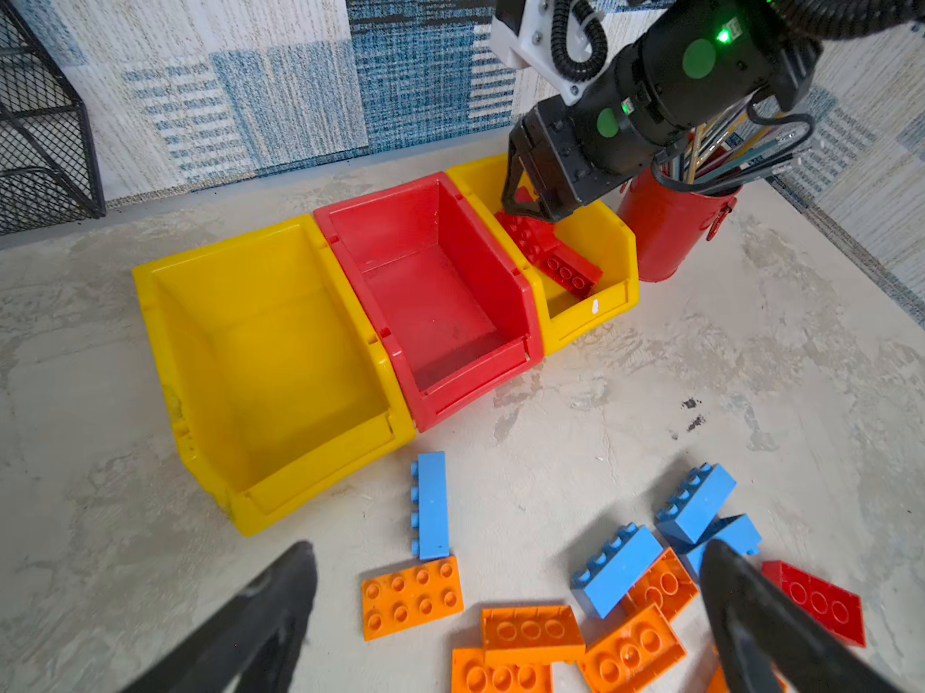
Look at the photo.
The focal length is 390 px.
[request] With the gripper at the image centre, which of its sides is more likely to bump the blue brick at (630, 552), left or right?
A: left B: right
[reply] B
[request] Hit the blue brick at (630, 552) from its right side, as seen in the image: would it move toward the picture's middle?
A: no B: yes
[reply] B
